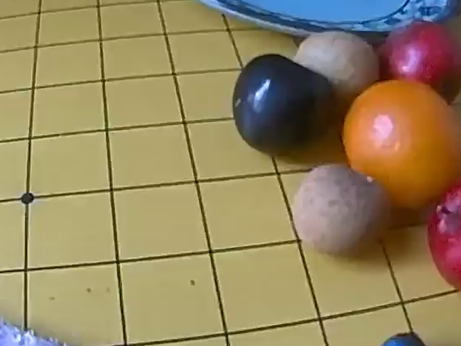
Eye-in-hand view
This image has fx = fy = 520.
Question: Which side of the orange seen at (403, 138) would I tap, left or right as seen in the image, to move it farther from the dark fruit seen at (281, 103)?
Answer: left

Question: If paper is unrolled rightward across the image from beyond both, which of the orange seen at (403, 138) or the dark fruit seen at (281, 103) vanishes under it first?
Answer: the dark fruit

